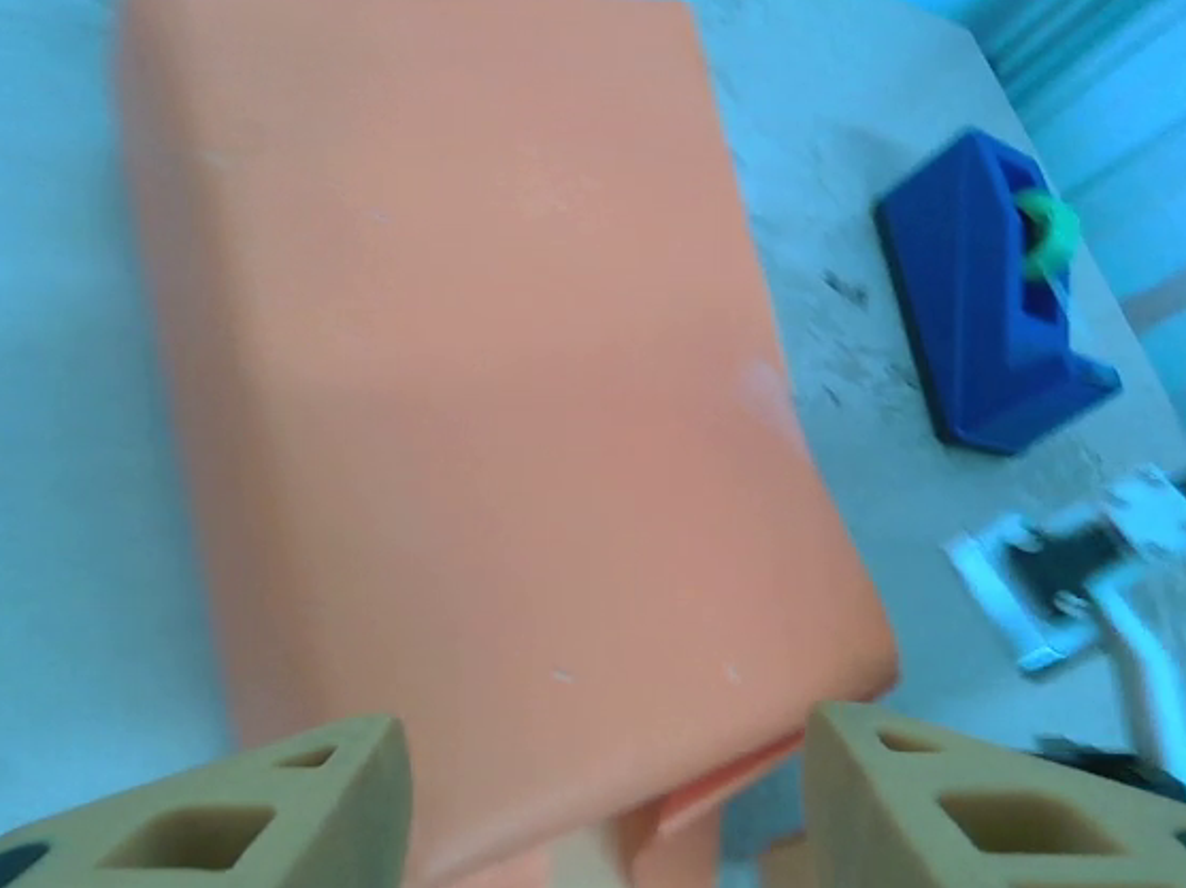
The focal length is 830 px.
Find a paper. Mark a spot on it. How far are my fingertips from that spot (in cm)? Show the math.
Where the fingertips would meet: pixel (598, 742), depth ≈ 9.4 cm
Paper: pixel (473, 424), depth ≈ 17.8 cm
Forward = object depth - fingertip depth = 17.8 - 9.4 = 8.4 cm
Right of the fingertips ≈ -2.6 cm
Down from the fingertips ≈ -3.7 cm
Straight-line distance = √(forward² + right² + down²) = √(8.4² + (-2.6)² + (-3.7)²) = 9.5 cm
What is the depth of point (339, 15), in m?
0.201
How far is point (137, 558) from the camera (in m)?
0.201
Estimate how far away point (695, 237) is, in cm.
23.4
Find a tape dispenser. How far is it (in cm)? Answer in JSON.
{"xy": [986, 294], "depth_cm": 39.5}
